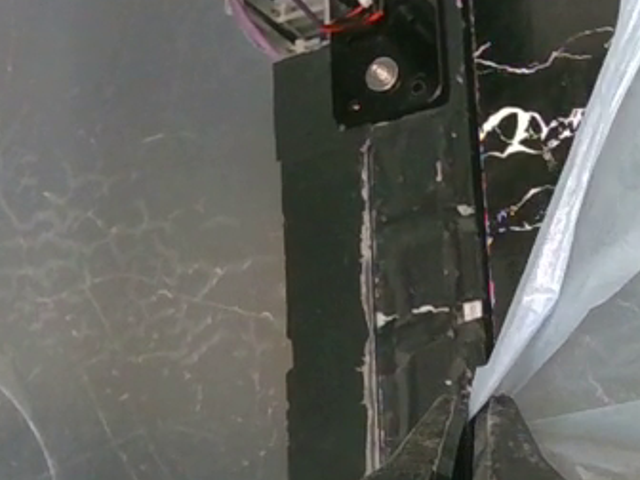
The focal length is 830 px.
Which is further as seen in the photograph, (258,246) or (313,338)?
(258,246)

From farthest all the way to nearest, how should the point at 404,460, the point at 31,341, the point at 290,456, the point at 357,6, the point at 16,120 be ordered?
the point at 16,120
the point at 31,341
the point at 357,6
the point at 290,456
the point at 404,460

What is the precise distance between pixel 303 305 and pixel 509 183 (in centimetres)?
13.4

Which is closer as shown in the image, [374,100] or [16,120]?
[374,100]

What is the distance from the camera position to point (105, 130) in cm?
60.2

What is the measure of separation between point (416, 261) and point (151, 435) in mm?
196

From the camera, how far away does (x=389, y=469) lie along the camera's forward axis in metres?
0.103

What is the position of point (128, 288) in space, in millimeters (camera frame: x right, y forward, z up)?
(-115, 554, -32)

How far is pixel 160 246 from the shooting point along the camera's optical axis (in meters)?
0.546

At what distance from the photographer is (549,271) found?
14.3cm

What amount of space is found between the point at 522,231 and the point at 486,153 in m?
0.049

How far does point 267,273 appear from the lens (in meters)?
0.493

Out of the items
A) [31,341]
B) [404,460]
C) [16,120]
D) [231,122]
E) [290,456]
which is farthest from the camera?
[16,120]

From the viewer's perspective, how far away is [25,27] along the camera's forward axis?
2.225 ft

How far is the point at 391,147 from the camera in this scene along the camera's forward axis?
0.466 m

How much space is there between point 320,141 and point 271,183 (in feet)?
0.130

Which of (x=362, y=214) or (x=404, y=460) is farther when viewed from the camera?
(x=362, y=214)

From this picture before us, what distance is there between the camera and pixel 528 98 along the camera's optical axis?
1.393 feet

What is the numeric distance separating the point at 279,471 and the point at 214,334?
9.4 cm

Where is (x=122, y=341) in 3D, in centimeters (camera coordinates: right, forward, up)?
(-11.7, 54.5, -6.4)

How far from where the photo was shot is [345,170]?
478 mm

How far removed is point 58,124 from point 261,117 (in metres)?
0.177

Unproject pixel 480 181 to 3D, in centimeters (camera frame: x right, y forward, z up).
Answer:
(8.4, 43.1, 3.1)
